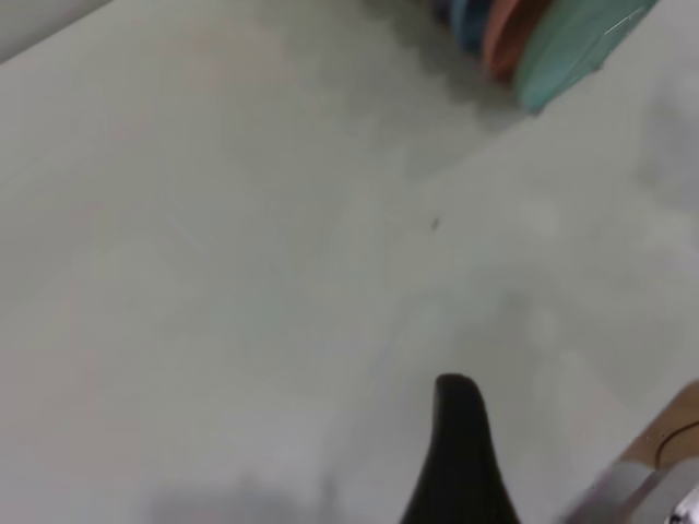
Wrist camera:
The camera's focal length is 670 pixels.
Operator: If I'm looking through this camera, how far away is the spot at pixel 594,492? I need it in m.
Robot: 0.520m
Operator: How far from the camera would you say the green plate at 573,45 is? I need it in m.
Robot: 0.505m
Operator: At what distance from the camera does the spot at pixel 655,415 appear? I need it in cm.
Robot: 54.5cm
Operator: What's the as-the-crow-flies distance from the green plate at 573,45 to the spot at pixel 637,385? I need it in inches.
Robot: 10.8in
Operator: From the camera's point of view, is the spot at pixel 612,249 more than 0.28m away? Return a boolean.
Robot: True
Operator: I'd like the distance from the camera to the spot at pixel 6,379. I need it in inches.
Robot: 18.7in
